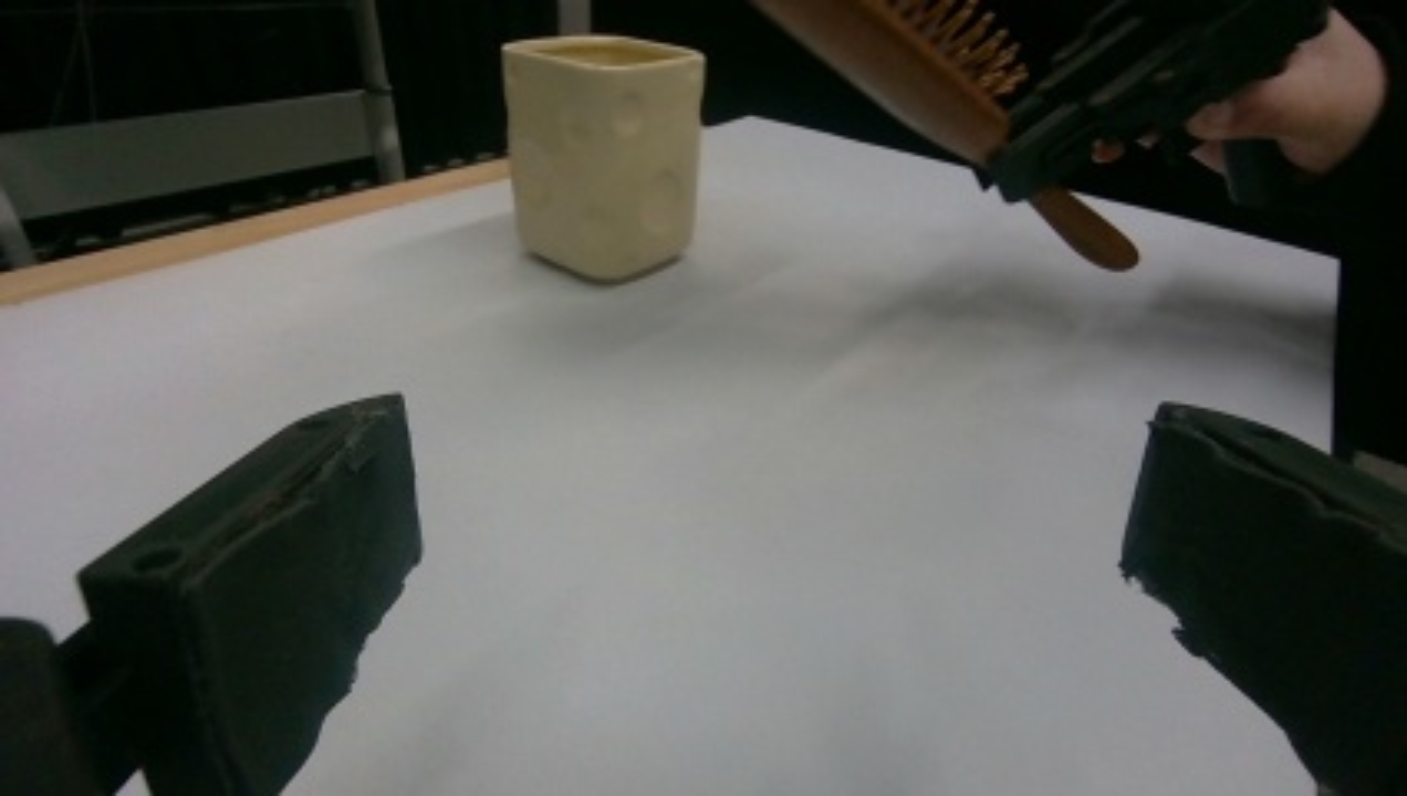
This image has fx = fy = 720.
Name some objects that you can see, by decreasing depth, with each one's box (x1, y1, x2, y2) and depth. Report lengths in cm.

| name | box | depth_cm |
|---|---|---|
| gray metal chair | [0, 0, 405, 269] | 134.9 |
| yellow ceramic cup | [501, 36, 704, 282] | 33.7 |

